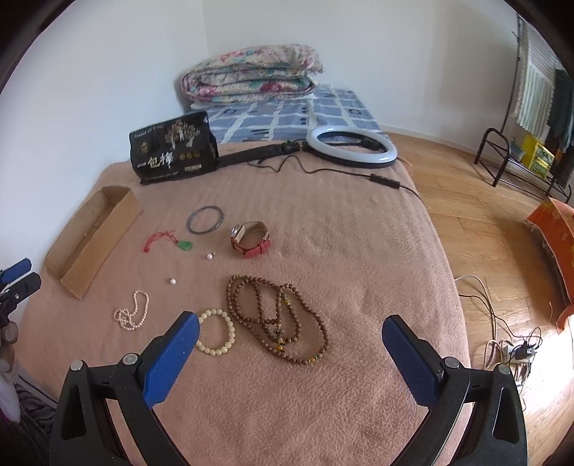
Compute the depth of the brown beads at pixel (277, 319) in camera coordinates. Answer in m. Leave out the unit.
0.250
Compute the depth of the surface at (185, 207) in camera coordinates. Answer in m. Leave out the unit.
0.413
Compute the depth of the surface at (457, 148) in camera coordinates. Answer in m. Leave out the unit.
1.359
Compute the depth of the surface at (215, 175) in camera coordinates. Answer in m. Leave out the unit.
0.485
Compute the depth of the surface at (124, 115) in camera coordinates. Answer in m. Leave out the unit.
0.596
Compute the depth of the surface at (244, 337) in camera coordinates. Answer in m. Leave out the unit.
0.252
